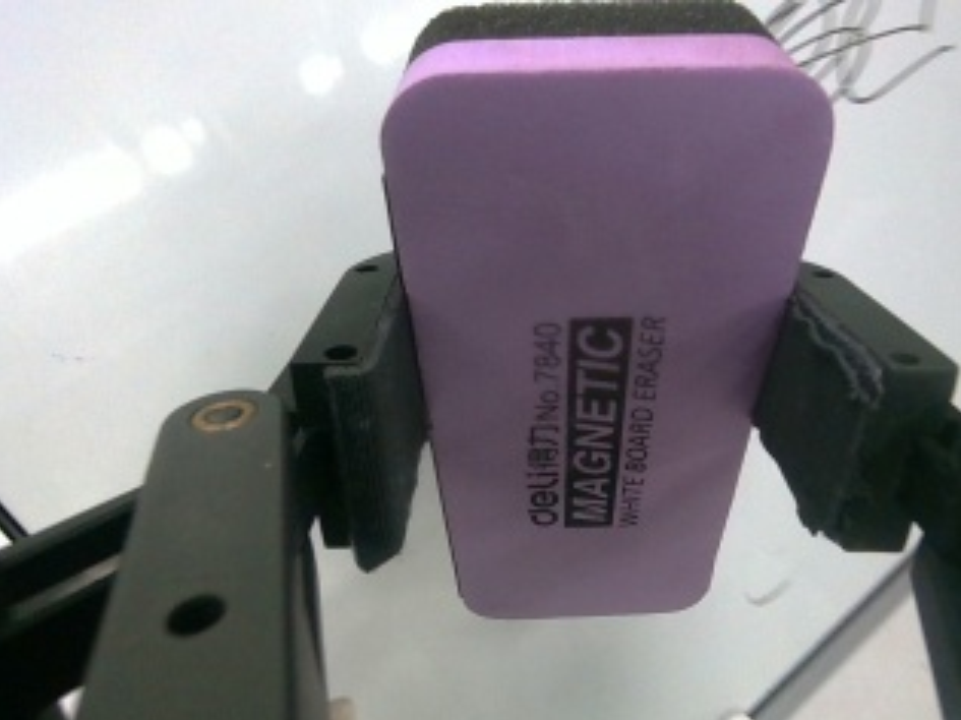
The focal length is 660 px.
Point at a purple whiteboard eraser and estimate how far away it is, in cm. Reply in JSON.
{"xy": [611, 129], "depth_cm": 8.2}
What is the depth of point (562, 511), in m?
0.126
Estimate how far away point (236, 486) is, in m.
0.066
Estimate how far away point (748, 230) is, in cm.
9.2
